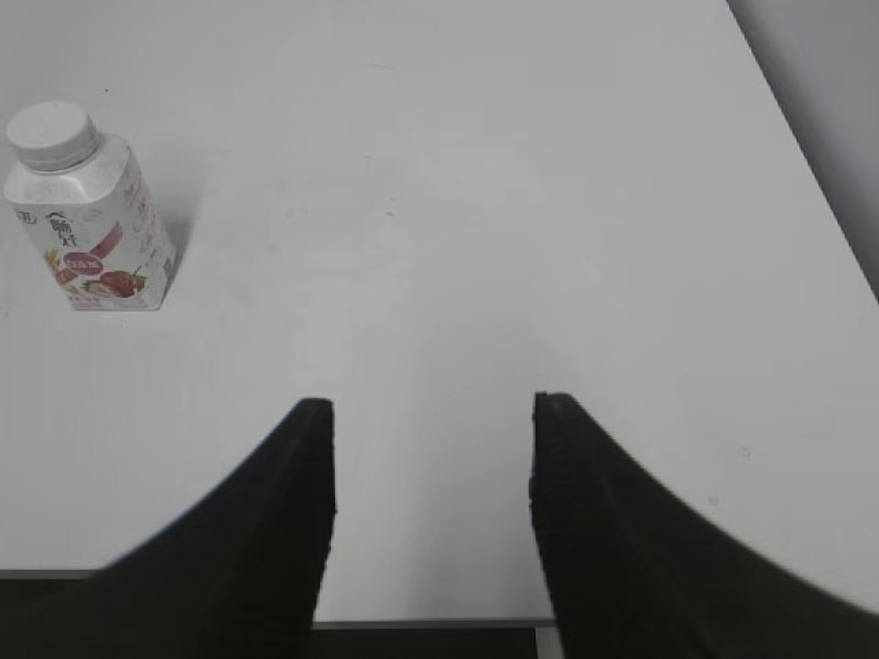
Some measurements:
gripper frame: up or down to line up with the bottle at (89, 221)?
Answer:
Down.
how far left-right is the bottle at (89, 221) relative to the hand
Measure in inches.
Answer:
Left by 6.9 inches.
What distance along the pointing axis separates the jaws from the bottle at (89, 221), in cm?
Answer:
Approx. 24.6 centimetres.
